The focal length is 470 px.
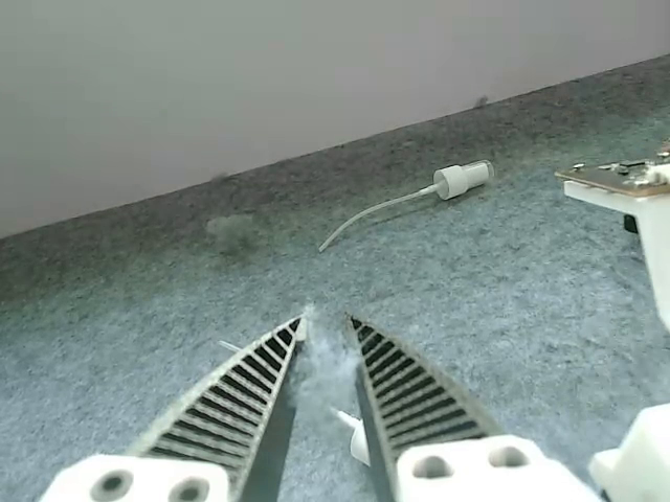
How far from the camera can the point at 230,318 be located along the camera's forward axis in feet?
1.001

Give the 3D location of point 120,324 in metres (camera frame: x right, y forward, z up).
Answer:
(-0.145, 0.322, -0.050)

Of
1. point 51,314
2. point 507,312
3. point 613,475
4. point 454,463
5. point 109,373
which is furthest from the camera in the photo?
point 51,314

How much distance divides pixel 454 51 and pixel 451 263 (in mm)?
238

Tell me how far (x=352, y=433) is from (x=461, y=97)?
358mm

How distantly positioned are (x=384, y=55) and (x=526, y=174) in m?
0.168

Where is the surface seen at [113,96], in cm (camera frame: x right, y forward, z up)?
(-18.9, 40.5, 13.2)

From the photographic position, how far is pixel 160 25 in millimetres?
380

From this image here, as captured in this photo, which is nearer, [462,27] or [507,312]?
[507,312]

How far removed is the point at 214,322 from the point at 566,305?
0.210m

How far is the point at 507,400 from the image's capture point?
0.223 m

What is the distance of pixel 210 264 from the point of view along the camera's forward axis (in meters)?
0.355

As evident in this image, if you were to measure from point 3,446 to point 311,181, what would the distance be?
287 millimetres

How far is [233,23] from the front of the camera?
1.279 feet

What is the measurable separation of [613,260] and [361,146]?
0.249 metres

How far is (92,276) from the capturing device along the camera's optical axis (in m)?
0.374

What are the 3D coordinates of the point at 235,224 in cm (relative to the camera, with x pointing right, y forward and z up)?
(-7.4, 34.7, 2.0)

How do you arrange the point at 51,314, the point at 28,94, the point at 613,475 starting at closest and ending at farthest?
the point at 613,475, the point at 51,314, the point at 28,94

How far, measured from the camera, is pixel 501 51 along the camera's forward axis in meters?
0.449

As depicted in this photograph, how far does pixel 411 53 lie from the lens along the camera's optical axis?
1.421 feet

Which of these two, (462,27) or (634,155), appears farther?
(462,27)

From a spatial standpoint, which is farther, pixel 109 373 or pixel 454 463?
pixel 109 373

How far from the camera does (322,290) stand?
308mm
